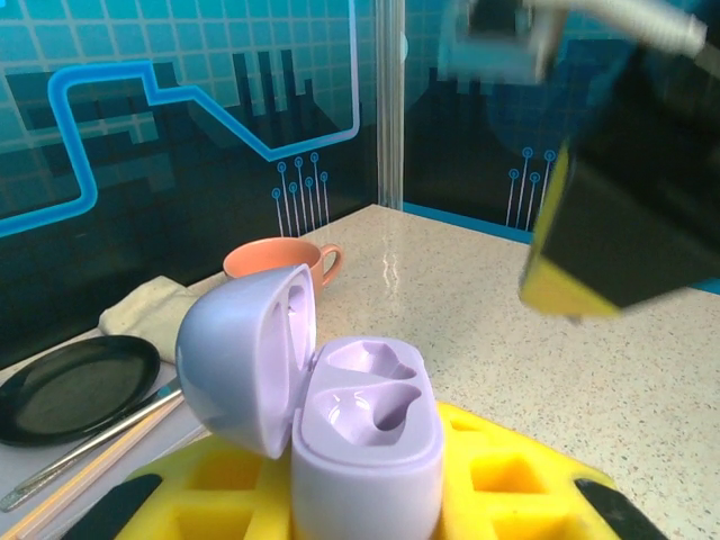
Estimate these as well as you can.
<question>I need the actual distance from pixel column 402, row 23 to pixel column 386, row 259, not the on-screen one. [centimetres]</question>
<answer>Measured point to point, pixel column 402, row 23 and pixel column 386, row 259 are 42.9 centimetres apart.</answer>
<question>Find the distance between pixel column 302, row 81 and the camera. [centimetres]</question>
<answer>Looking through the camera, pixel column 302, row 81 is about 69.3 centimetres away.</answer>
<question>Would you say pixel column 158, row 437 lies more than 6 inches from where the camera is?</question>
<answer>yes</answer>
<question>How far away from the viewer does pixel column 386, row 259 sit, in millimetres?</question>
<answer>Seen from the camera, pixel column 386, row 259 lies at a depth of 680 millimetres.</answer>
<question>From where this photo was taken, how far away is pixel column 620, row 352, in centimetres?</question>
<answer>From the viewpoint of this photo, pixel column 620, row 352 is 46.6 centimetres away.</answer>
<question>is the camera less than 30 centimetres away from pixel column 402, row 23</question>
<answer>no</answer>
